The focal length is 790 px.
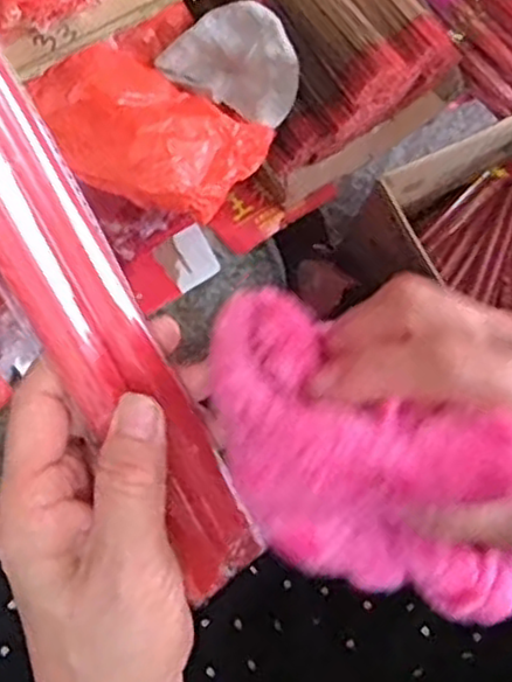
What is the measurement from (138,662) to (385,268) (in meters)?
0.934

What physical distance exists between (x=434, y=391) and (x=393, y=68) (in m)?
0.800

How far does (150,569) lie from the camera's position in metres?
0.247

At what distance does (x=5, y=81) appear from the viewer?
23.2cm

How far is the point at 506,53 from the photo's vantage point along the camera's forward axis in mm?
1074

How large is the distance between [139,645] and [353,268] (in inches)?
37.29

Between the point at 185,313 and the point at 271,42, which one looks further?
the point at 185,313

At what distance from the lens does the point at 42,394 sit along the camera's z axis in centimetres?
25.9

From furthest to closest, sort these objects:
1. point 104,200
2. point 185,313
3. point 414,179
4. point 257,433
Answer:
point 185,313 → point 414,179 → point 104,200 → point 257,433

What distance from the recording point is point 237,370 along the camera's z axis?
9.62 inches

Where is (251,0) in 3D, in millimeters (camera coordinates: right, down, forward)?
(-5, -432, 952)

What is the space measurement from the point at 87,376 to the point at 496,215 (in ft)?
3.461

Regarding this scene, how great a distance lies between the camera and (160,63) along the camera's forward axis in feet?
3.121

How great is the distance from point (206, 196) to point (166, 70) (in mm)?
200

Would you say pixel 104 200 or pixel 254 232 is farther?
pixel 254 232

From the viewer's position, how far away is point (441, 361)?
24.1 cm

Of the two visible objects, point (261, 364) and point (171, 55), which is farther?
point (171, 55)

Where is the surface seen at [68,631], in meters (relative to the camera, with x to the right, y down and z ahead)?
(-0.057, 0.086, 0.245)

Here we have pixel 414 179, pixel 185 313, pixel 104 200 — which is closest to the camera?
pixel 104 200

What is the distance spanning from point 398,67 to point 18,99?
2.654 ft

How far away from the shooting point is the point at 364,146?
1115 mm

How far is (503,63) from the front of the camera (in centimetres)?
108.2

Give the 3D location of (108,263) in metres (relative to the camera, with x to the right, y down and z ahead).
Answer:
(-0.050, -0.027, 0.262)
